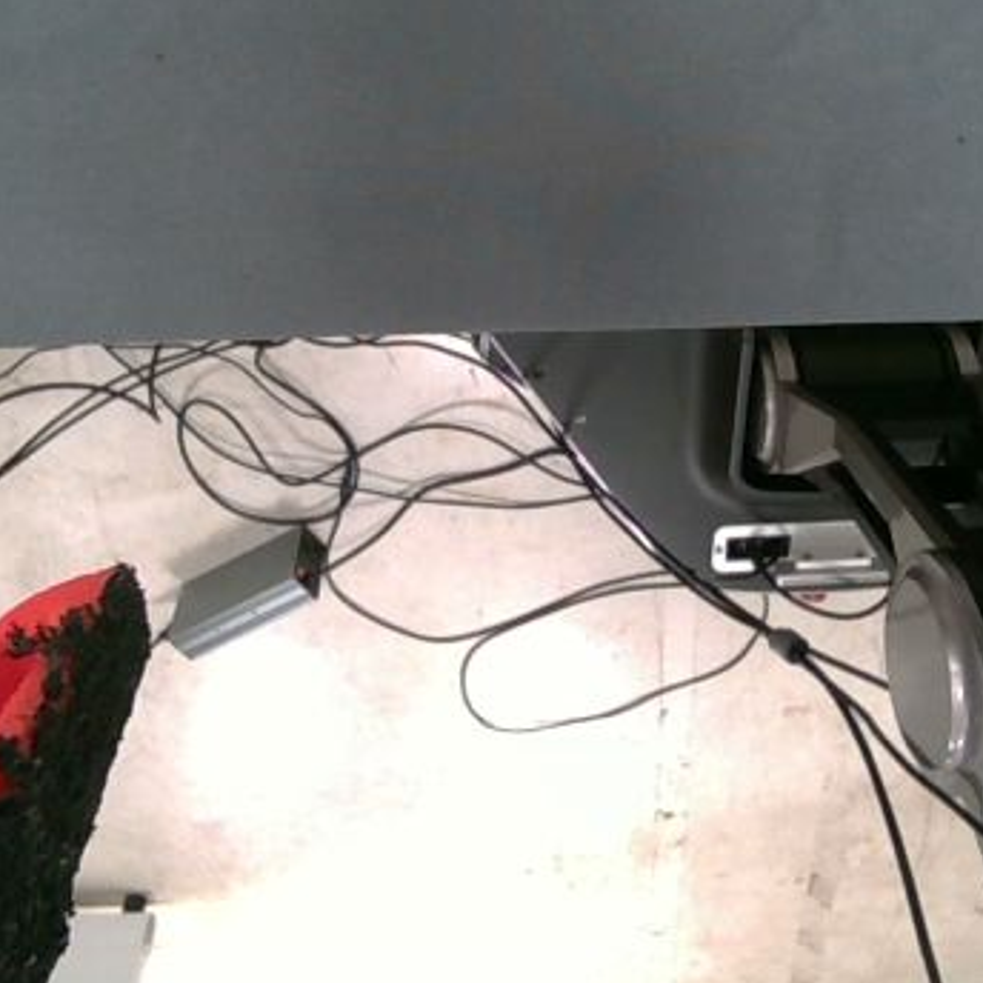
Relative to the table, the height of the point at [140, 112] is 0 inches.
